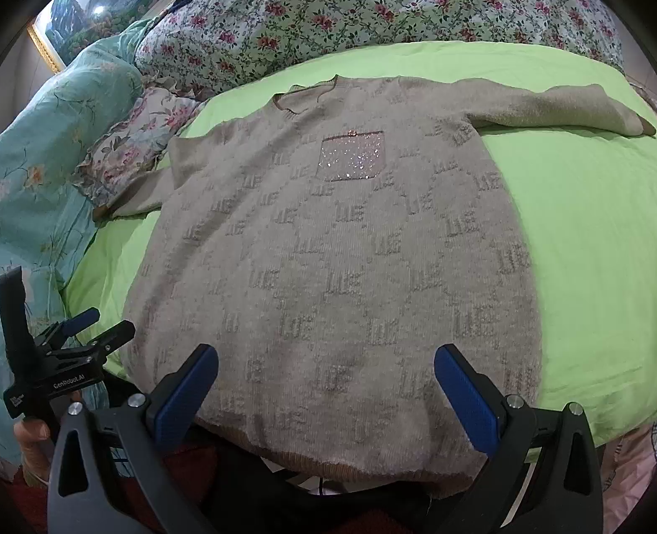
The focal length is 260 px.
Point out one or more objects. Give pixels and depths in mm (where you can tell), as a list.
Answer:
- sparkly chest pocket (352,156): 254 mm
- beige knitted sweater (340,263): 197 mm
- lime green sheet (587,246)

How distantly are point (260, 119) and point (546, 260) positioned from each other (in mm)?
449

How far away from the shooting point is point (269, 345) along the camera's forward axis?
0.186 metres

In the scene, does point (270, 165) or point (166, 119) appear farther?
point (166, 119)

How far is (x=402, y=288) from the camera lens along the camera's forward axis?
17.0 centimetres

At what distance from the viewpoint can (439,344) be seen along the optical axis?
14.2cm

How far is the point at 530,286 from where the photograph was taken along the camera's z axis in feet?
0.426

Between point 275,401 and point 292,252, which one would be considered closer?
point 275,401

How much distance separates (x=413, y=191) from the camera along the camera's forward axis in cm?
20.5

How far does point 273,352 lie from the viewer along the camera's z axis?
18.2cm

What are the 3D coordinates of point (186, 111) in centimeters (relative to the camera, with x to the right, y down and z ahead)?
(-39.8, -44.2, 54.8)

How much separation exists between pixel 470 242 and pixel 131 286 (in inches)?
16.59

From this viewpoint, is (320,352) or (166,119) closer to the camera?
(320,352)

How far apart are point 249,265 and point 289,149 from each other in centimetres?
16.3

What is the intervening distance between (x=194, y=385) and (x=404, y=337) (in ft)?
0.402

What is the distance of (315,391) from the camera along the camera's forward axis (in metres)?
0.156

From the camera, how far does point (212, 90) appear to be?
1.912ft

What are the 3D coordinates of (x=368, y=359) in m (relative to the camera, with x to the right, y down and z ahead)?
(0.025, 0.059, 0.156)
